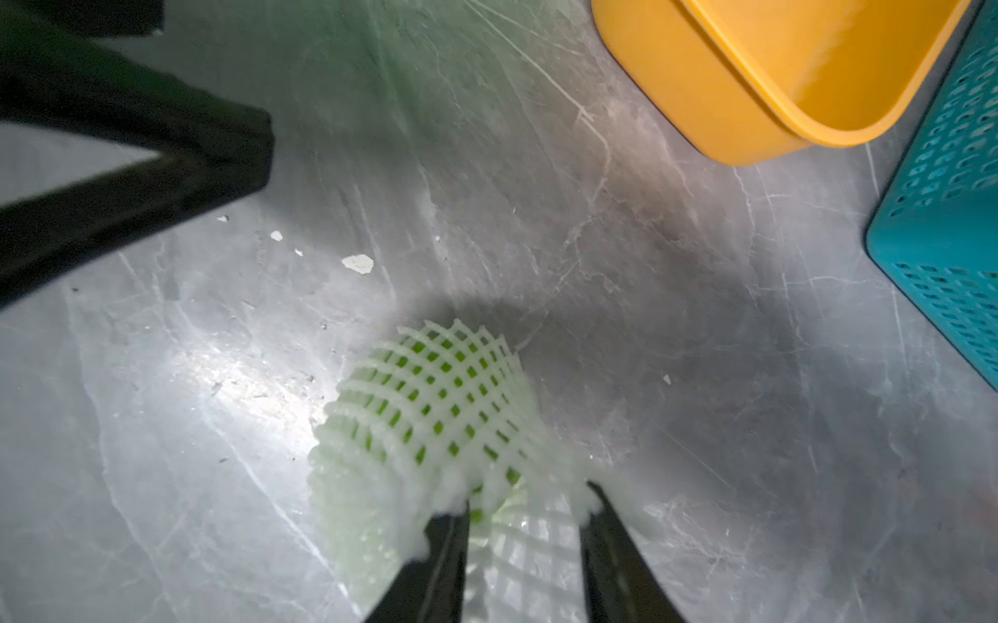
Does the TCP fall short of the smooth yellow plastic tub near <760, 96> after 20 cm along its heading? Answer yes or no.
No.
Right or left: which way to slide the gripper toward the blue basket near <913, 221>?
right
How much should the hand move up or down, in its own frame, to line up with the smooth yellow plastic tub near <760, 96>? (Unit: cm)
9.5 up
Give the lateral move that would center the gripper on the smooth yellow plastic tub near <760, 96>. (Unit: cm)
9.8 to the right
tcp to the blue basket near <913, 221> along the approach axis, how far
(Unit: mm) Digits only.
143
